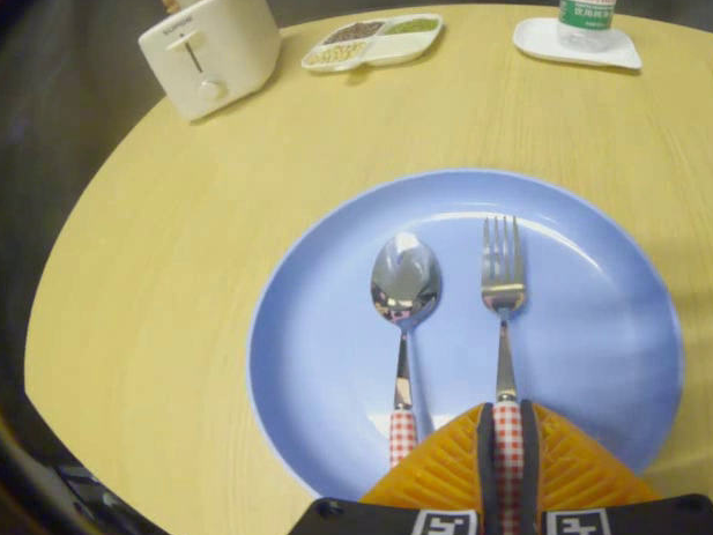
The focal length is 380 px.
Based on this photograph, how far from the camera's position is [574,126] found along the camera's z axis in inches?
9.31

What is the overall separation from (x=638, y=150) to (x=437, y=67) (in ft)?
0.723

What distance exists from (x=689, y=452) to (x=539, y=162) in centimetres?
22.5

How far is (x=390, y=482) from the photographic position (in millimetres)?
91

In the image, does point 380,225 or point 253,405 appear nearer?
point 253,405

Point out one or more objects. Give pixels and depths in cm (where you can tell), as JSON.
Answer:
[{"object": "spoon", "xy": [406, 294], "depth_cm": 18.8}, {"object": "table", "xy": [147, 269]}, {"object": "plate", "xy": [596, 339], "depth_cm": 14.5}, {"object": "fork", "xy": [503, 294], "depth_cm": 16.8}]

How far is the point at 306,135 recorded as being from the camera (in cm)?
31.4

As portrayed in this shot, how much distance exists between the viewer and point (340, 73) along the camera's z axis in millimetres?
368

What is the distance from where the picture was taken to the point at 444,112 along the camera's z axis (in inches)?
11.05

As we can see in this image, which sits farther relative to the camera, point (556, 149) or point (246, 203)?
point (246, 203)

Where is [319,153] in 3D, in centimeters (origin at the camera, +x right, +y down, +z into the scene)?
(-3.5, -10.2, 29.4)

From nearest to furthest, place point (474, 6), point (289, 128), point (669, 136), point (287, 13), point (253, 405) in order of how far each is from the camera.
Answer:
point (253, 405) → point (669, 136) → point (289, 128) → point (474, 6) → point (287, 13)

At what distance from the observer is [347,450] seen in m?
0.161

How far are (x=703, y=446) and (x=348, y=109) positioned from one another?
38.1 cm

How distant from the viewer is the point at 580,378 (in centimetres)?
14.0

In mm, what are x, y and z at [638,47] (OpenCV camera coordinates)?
(300, -316, 287)

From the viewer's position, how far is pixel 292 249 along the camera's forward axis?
0.687ft

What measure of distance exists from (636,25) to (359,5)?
500 mm
